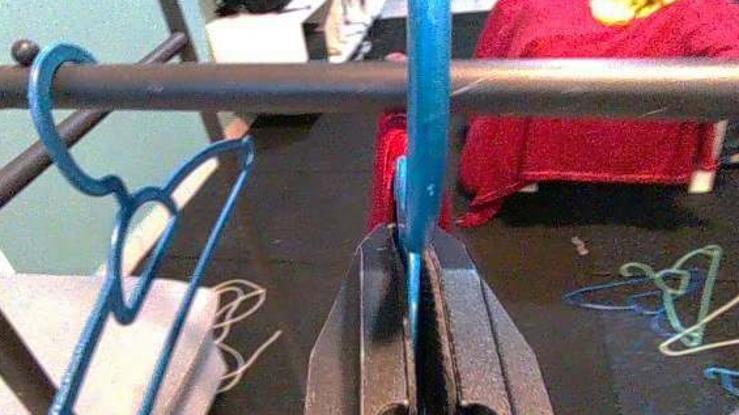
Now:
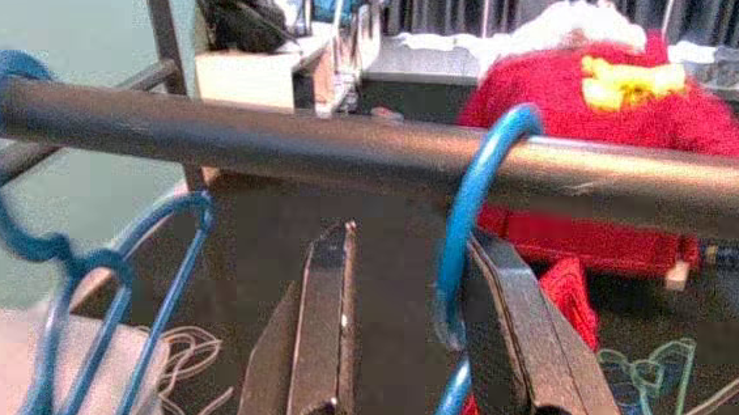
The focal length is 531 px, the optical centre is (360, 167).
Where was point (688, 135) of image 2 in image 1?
[701, 42]
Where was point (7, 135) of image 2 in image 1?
[68, 106]
